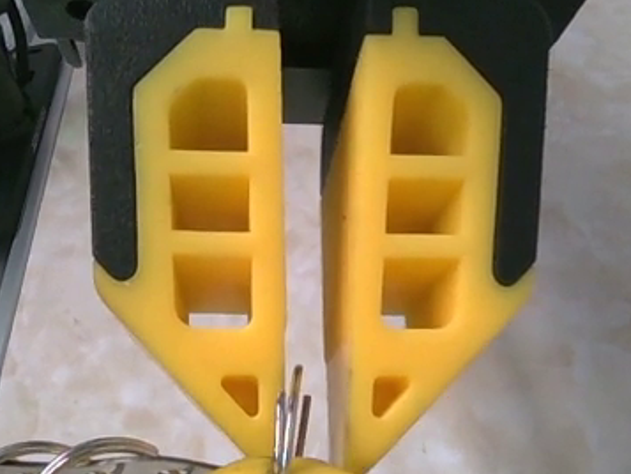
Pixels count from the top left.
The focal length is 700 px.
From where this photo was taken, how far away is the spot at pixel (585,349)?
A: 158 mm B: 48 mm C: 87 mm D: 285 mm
D
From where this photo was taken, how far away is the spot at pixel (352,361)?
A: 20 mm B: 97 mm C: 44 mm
B
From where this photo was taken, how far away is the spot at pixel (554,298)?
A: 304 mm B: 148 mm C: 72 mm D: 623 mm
A
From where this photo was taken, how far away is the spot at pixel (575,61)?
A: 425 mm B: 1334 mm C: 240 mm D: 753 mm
A
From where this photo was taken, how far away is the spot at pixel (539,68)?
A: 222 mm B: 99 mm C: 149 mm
B
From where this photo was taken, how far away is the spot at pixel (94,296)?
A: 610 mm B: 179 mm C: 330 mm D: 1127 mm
C
